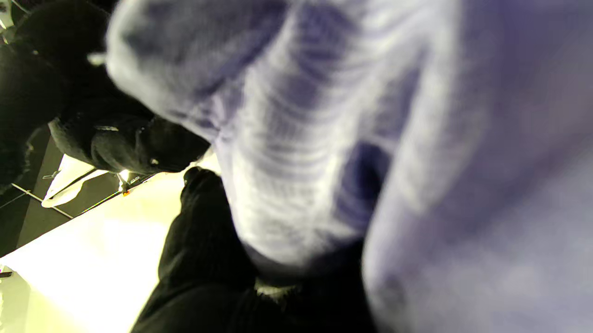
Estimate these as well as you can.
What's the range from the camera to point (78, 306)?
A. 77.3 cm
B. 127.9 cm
A
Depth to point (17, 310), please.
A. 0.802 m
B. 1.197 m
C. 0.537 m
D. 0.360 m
A
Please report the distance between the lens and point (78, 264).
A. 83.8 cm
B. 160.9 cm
A
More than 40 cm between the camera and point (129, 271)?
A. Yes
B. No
A
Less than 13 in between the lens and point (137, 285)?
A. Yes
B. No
B
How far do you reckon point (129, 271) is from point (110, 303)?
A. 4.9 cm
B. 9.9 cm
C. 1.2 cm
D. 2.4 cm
B
